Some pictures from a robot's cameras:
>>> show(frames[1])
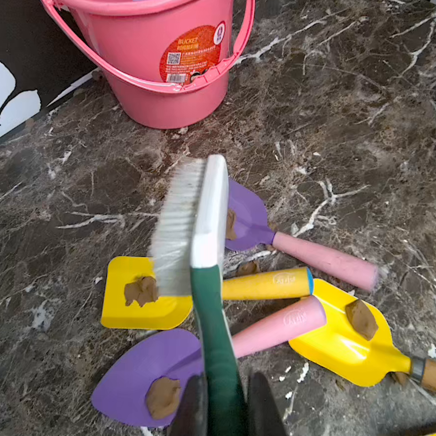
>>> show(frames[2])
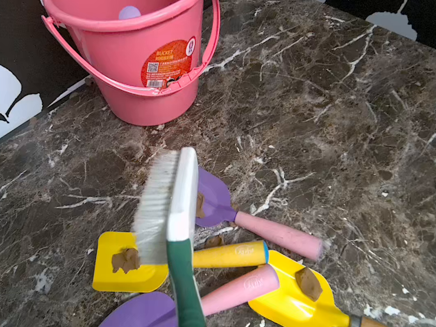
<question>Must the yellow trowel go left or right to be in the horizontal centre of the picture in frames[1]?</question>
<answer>right</answer>
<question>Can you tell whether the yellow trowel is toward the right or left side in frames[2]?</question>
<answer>left</answer>
